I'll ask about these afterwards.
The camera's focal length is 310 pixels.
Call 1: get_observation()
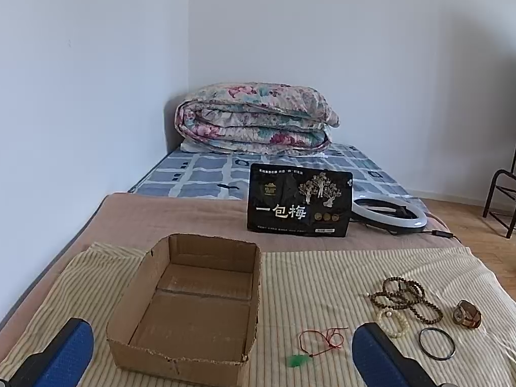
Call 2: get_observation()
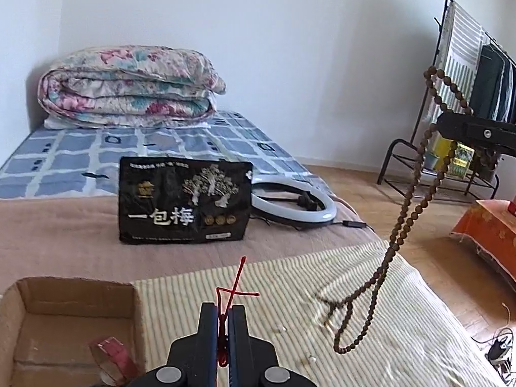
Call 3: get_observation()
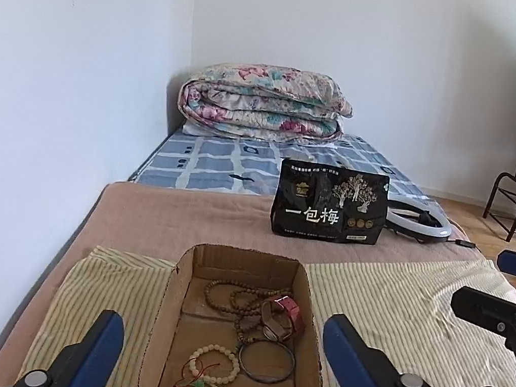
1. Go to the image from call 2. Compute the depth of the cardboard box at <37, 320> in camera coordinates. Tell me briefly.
The cardboard box at <37, 320> has a depth from the camera of 13.6 in.
